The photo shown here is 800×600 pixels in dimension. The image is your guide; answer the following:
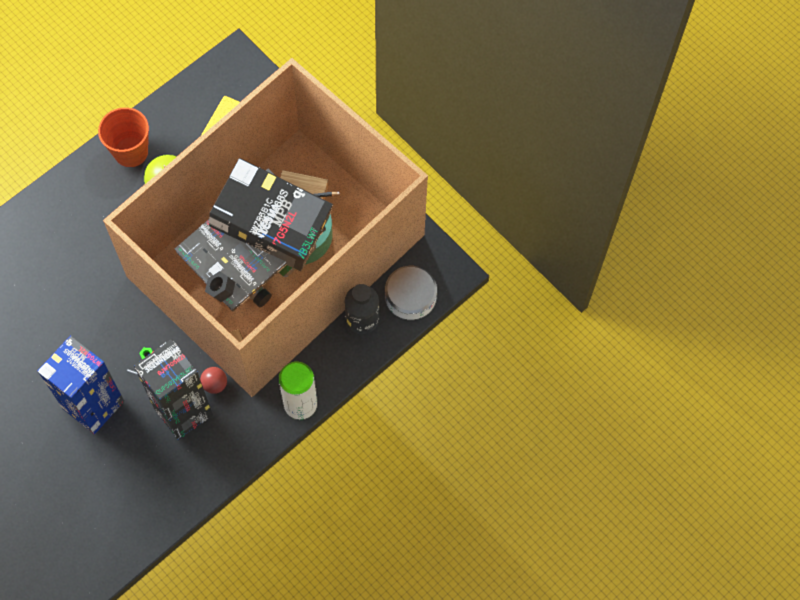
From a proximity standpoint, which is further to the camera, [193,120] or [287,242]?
[193,120]

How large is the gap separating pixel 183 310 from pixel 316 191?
0.32 metres

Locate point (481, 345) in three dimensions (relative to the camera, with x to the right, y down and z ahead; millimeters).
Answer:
(176, 98, 3152)

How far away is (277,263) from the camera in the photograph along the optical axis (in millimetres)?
2268

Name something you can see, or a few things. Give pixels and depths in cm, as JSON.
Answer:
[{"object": "nut", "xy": [215, 285], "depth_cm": 224.4}, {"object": "cup", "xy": [125, 135], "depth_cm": 250.8}]

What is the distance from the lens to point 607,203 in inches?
106.82

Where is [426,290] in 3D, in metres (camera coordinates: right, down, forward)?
(0.043, -0.015, 2.381)

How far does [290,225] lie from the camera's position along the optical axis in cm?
223.0

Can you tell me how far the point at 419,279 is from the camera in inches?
94.01

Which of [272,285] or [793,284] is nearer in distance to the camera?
[272,285]

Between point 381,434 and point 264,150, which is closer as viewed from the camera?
point 264,150

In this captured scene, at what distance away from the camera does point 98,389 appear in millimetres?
2216

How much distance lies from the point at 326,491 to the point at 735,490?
2.788 feet

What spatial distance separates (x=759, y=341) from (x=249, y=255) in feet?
4.46

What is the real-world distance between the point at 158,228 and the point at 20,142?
109.5 cm

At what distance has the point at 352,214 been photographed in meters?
2.47

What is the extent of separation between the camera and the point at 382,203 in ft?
8.12

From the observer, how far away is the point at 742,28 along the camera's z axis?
11.350ft
